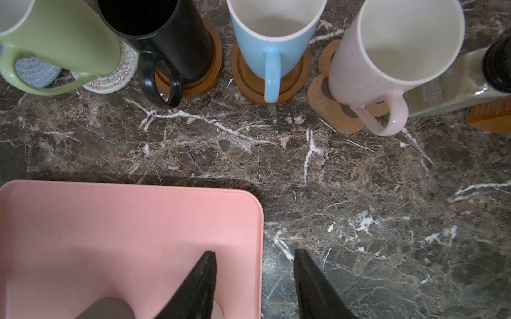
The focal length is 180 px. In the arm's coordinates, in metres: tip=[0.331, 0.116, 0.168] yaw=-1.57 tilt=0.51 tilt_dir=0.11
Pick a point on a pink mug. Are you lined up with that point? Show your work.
Pink mug: at (402, 42)
Spot straight below the gripper: (259, 204)
Gap right in the image ≈ 0.145 m
Gap up in the image ≈ 0.163 m
Image right, in the arm's axes = (cos(yaw), sin(yaw)) = (cos(-1.57), sin(-1.57)) = (0.001, -1.000)
Image up, in the arm's axes = (-sin(yaw), cos(yaw)) = (1.000, 0.001)
Move = gap right × image right + gap up × image up = 0.145 × (0.001, -1.000) + 0.163 × (1.000, 0.001) = (0.163, -0.145) m
Target = tip + move = (0.331, 0.116) + (0.163, -0.145) = (0.494, -0.029) m
Length of the move = √(0.163² + (-0.145)²) = 0.218 m
Lined up (within 0.02 m)? 0.218 ≥ 0.02, so no
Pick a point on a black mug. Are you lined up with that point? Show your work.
Black mug: at (178, 27)
Spot straight below the gripper: (259, 204)
Gap right in the image ≈ -0.071 m
Gap up in the image ≈ 0.165 m
Image right, in the arm's axes = (cos(yaw), sin(yaw)) = (cos(-1.57), sin(-1.57)) = (0.001, -1.000)
Image up, in the arm's axes = (-sin(yaw), cos(yaw)) = (1.000, 0.001)
Move = gap right × image right + gap up × image up = -0.071 × (0.001, -1.000) + 0.165 × (1.000, 0.001) = (0.165, 0.071) m
Target = tip + move = (0.331, 0.116) + (0.165, 0.071) = (0.496, 0.187) m
Length of the move = √(0.165² + 0.071²) = 0.180 m
Lined up (within 0.02 m)? 0.180 ≥ 0.02, so no
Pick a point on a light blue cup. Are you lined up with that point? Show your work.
Light blue cup: at (270, 51)
Spot straight below the gripper: (259, 204)
Gap right in the image ≈ 0.012 m
Gap up in the image ≈ 0.137 m
Image right, in the arm's axes = (cos(yaw), sin(yaw)) = (cos(-1.57), sin(-1.57)) = (0.001, -1.000)
Image up, in the arm's axes = (-sin(yaw), cos(yaw)) = (1.000, 0.001)
Move = gap right × image right + gap up × image up = 0.012 × (0.001, -1.000) + 0.137 × (1.000, 0.001) = (0.137, -0.012) m
Target = tip + move = (0.331, 0.116) + (0.137, -0.012) = (0.468, 0.104) m
Length of the move = √(0.137² + (-0.012)²) = 0.138 m
Lined up (within 0.02 m)? 0.138 ≥ 0.02, so no
